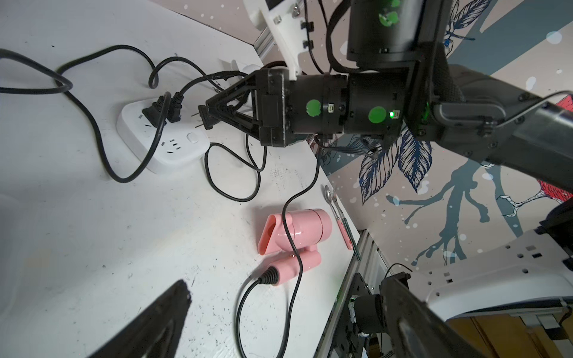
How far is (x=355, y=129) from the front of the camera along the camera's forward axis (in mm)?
197

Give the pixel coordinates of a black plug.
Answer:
(205, 120)

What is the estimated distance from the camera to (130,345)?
6.2 cm

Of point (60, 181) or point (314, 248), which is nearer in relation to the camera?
point (60, 181)

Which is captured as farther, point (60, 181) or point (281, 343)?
point (281, 343)

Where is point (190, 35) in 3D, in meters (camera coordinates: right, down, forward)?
(-0.220, -0.305, 0.468)

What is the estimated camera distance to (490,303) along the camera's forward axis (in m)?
0.280

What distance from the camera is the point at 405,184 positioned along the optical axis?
0.600 metres

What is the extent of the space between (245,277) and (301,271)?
93 millimetres

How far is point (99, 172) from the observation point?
23.1 cm

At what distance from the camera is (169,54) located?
1.285ft

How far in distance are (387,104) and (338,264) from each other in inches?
16.04

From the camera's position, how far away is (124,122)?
249 millimetres

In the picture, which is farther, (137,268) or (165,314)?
(137,268)

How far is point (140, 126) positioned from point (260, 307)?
0.944 feet

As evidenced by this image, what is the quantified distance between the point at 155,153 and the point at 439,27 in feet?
1.017

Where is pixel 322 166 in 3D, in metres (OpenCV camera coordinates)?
(0.137, -0.031, 0.736)

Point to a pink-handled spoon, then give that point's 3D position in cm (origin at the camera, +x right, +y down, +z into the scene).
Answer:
(337, 217), at (15.2, 11.7, 58.4)

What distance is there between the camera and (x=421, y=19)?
0.151 meters
